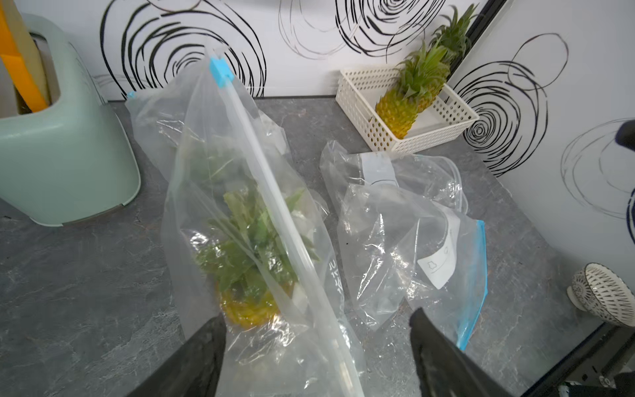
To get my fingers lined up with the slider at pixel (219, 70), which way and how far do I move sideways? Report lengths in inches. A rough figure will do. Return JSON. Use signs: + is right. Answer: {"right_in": -2}
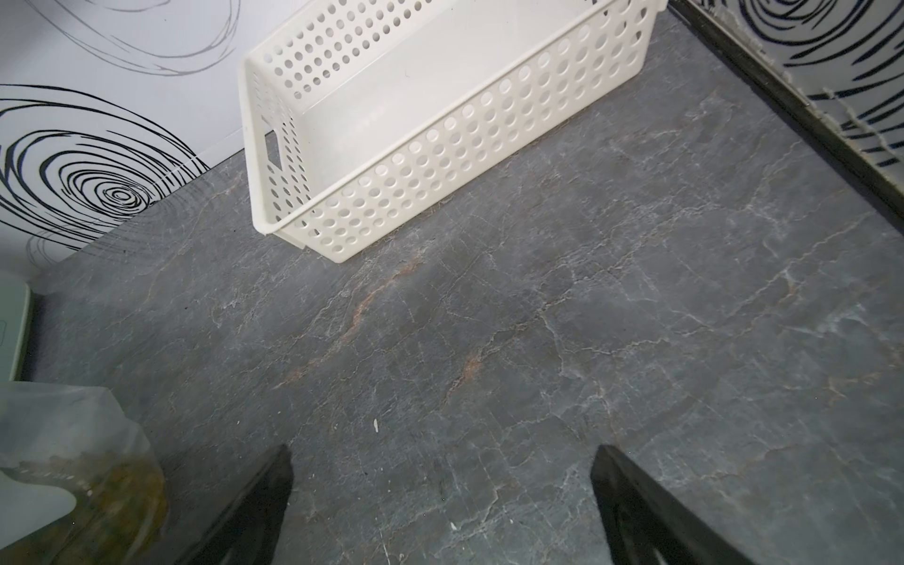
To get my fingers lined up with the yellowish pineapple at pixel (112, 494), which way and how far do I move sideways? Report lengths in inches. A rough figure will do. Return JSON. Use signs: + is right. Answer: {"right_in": -10}
